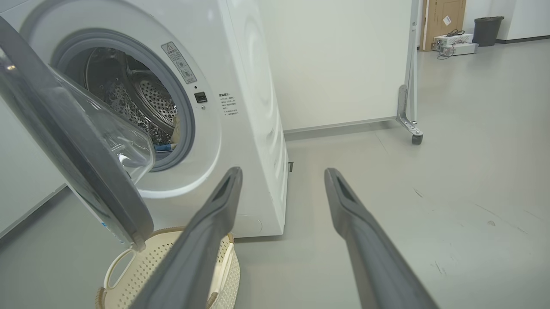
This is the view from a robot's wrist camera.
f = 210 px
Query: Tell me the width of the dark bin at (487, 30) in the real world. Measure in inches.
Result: 9.8 in or so.
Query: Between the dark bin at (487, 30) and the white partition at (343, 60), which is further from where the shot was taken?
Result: I think the dark bin.
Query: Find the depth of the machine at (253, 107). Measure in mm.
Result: That's 443 mm.
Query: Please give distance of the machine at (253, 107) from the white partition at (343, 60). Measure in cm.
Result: Best guess: 61.9 cm.
